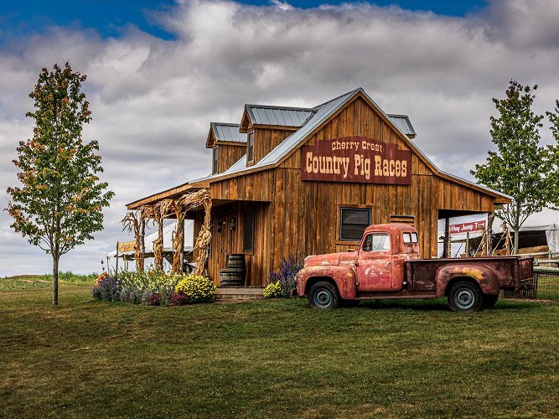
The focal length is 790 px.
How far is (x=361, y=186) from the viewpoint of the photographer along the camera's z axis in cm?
2827

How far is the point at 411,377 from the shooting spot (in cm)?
1287

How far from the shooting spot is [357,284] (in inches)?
826

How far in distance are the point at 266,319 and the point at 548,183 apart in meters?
24.6

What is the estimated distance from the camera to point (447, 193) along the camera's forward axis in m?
29.1

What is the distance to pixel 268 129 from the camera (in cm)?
3089

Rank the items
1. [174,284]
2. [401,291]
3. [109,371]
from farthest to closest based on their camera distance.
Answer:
[174,284] → [401,291] → [109,371]

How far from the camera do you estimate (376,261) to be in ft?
67.7

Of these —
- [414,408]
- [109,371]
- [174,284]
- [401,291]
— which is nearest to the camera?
[414,408]

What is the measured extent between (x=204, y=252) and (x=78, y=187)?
5716 millimetres

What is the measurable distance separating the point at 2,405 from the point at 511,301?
580 inches

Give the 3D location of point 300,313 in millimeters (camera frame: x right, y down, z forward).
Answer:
(548, 2730, 20686)

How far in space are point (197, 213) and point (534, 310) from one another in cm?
2046

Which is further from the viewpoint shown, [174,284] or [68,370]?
[174,284]

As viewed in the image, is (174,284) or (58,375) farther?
(174,284)

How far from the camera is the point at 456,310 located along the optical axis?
65.3 ft

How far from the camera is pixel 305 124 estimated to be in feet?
103

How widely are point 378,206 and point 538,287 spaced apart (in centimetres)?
626

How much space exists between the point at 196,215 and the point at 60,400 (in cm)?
2528

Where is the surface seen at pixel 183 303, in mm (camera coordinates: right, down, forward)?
(-2930, 2892, 24261)

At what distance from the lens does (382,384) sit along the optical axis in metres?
12.5

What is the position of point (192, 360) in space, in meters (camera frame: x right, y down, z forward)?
(-1.69, 2.93, 15.33)

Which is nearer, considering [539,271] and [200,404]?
[200,404]
